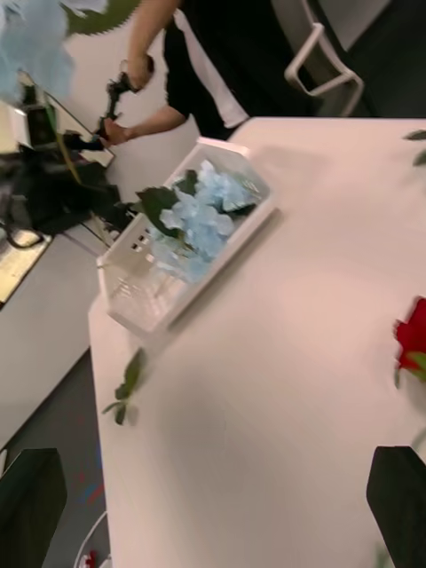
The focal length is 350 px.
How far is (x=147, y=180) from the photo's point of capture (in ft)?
7.781

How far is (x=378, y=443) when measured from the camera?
309 mm

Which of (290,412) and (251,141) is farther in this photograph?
(251,141)

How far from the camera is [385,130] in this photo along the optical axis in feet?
1.769

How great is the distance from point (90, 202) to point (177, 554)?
40.9 cm

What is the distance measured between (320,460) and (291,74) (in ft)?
3.718

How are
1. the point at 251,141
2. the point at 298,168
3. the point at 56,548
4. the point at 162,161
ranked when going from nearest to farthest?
the point at 298,168 → the point at 251,141 → the point at 56,548 → the point at 162,161

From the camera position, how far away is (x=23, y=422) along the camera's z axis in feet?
9.176

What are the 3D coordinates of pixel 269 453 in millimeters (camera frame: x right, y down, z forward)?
(66, 183, 379)

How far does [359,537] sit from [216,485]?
0.548 feet

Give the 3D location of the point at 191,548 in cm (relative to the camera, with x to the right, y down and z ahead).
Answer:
(-1.9, 29.1, 38.1)

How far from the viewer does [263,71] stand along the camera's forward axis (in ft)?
3.545

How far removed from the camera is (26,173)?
14.57 inches

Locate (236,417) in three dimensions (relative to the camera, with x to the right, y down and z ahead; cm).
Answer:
(3.5, 16.6, 43.6)

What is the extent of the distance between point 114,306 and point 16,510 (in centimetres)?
56.1

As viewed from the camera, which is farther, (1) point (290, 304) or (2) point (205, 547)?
(1) point (290, 304)

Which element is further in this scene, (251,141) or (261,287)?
(251,141)

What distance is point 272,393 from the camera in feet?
1.374

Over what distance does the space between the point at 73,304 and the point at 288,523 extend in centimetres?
241.8

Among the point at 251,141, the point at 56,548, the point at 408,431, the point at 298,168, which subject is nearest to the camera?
the point at 408,431

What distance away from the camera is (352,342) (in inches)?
15.02

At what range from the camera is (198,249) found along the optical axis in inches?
23.49

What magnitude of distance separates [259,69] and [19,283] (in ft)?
5.011
